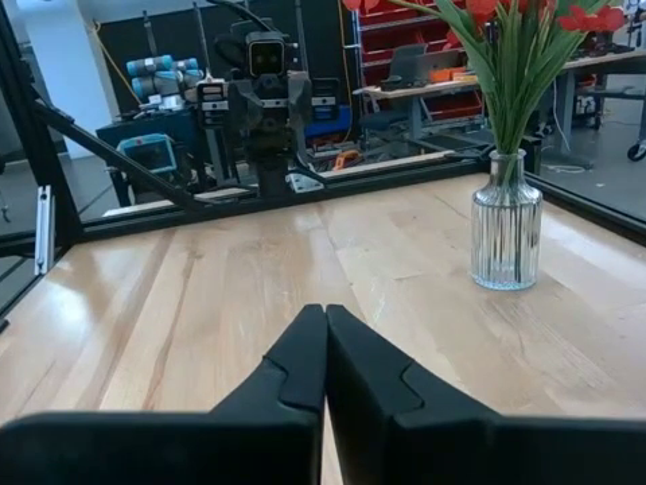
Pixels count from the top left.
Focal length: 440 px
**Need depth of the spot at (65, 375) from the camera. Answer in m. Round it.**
~0.38 meters

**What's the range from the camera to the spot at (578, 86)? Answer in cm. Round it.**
~374 centimeters

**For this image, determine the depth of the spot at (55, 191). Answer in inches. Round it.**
~27 inches

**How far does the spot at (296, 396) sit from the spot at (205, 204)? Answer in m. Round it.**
~0.70 meters

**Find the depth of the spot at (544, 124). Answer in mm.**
~3844 millimeters

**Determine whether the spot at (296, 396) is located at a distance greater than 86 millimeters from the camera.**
Nope

